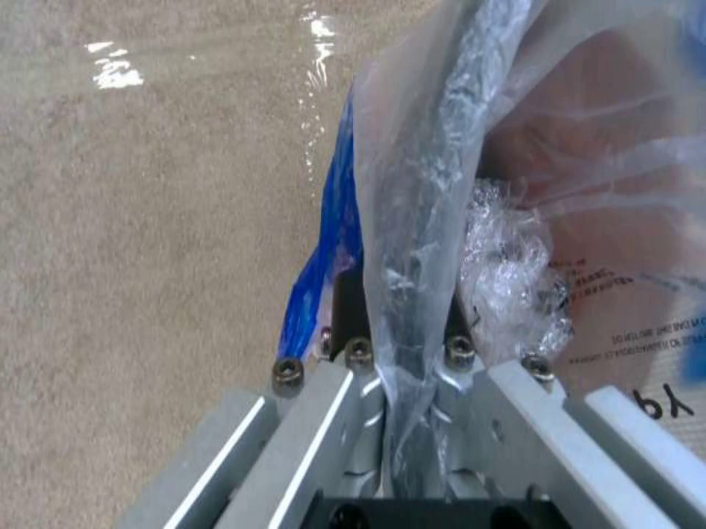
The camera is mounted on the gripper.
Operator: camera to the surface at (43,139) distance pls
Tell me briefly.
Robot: The surface at (43,139) appears at a camera distance of 0.402 m.
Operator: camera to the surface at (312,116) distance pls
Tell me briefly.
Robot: The surface at (312,116) appears at a camera distance of 0.461 m.
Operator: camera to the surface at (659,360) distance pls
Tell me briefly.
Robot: The surface at (659,360) appears at a camera distance of 0.170 m.
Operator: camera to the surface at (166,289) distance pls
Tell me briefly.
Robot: The surface at (166,289) appears at a camera distance of 0.413 m.
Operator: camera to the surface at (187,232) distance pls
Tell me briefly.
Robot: The surface at (187,232) appears at a camera distance of 0.422 m.
